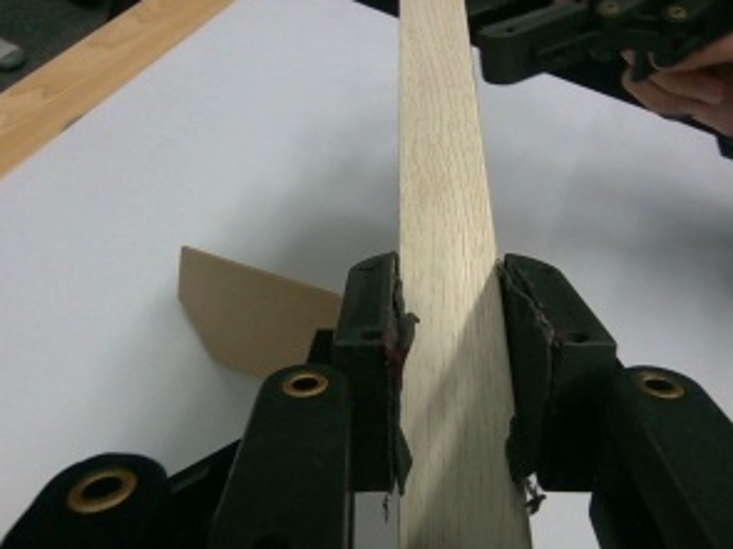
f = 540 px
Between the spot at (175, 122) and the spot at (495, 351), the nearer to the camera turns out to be the spot at (495, 351).
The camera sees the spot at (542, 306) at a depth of 83 millimeters.
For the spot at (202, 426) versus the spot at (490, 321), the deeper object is the spot at (202, 426).
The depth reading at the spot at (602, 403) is 73 millimeters.
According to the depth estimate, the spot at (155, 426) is 274 millimeters from the camera.
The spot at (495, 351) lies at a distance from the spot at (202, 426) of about 220 millimeters.
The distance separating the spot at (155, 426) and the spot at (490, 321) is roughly 228 millimeters.
